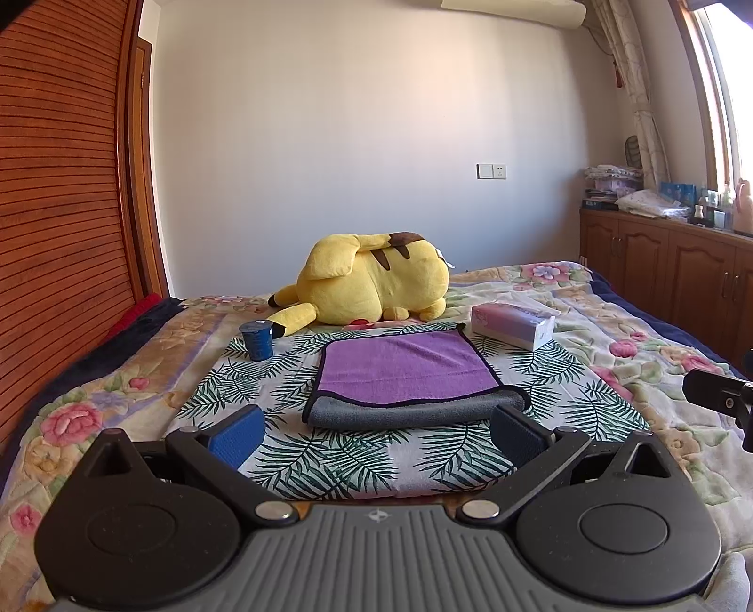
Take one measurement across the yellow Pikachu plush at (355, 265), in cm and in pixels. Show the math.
Real size ~ 21.5 cm
Endpoints: (352, 234), (361, 319)
Apparent size = sqrt((361 - 352)**2 + (319 - 234)**2) = 85 px
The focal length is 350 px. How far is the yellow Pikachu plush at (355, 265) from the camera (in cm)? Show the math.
Distance = focal length * real size / apparent size = 350 * 21.5 / 85 = 88.5 cm
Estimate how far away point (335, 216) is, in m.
1.794
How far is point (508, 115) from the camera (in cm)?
160.9
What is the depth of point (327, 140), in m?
1.646
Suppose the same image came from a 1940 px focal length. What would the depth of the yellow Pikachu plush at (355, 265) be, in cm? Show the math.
Distance = focal length * real size / apparent size = 1940 * 21.5 / 85 = 490.7 cm
